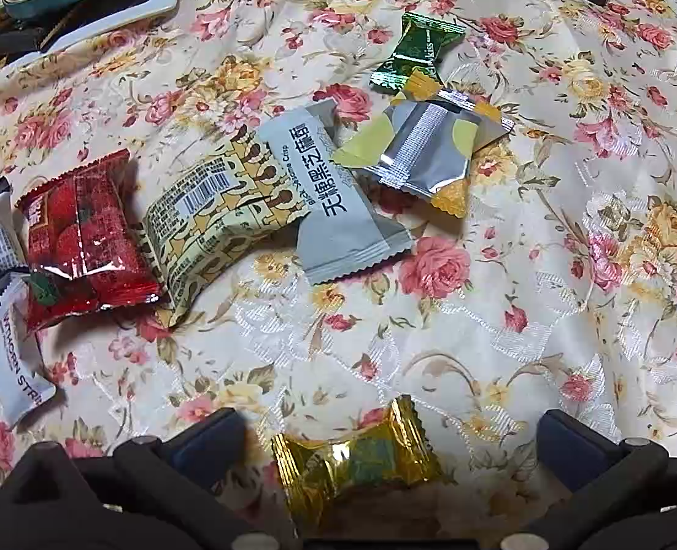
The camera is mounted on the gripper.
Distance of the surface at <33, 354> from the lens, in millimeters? 163 millimeters
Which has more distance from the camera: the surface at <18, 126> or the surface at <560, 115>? The surface at <18, 126>
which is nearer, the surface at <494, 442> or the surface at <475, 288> The surface at <494, 442>
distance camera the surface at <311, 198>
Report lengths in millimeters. 157 millimeters
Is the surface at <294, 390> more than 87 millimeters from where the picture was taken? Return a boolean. True
